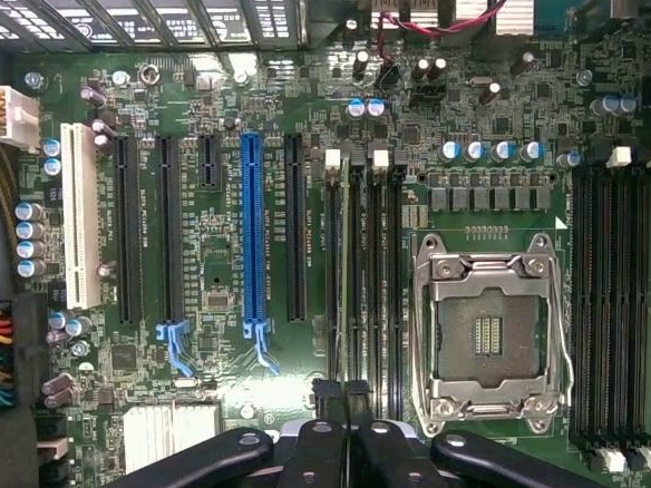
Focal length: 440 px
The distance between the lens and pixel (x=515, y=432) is 22.3 cm.
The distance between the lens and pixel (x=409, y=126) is 22.0 cm.
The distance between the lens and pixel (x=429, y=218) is 22.1 cm.
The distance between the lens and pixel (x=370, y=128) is 22.0 cm.
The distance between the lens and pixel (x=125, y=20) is 18.9 cm.
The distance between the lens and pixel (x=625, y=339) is 22.2 cm.
